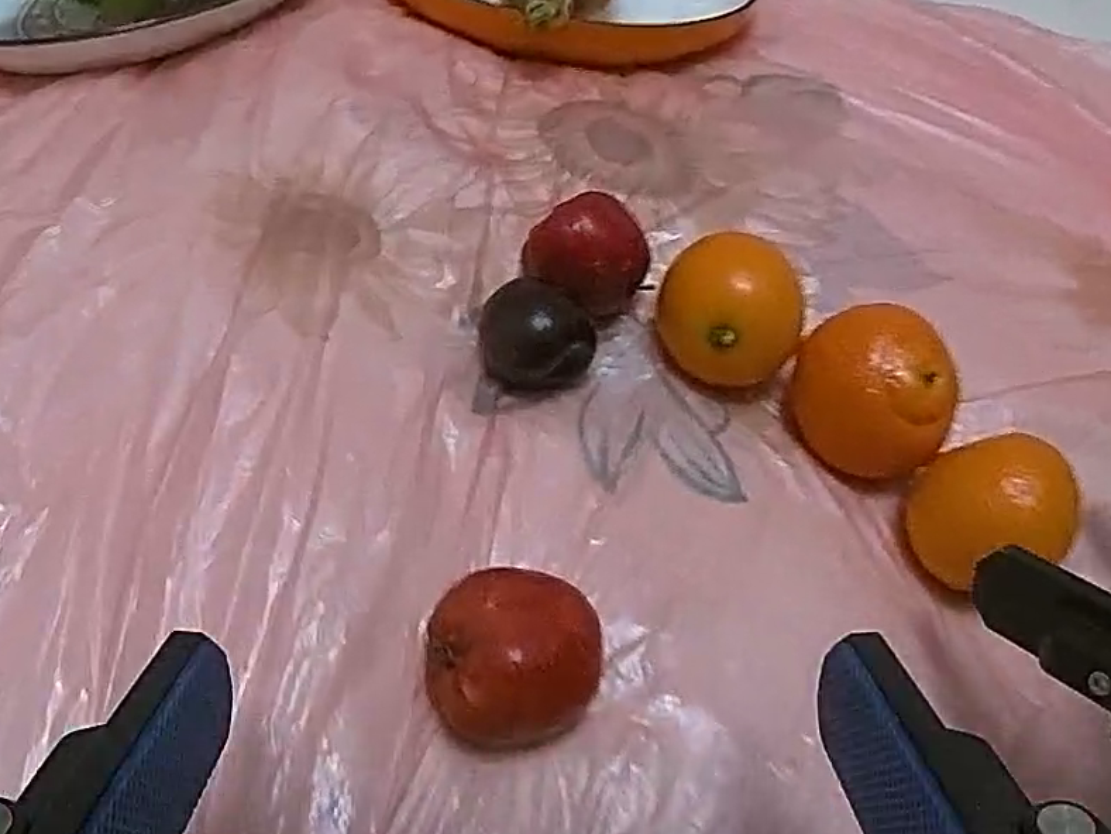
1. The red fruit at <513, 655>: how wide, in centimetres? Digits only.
3.3
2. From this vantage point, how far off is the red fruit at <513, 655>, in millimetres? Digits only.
146
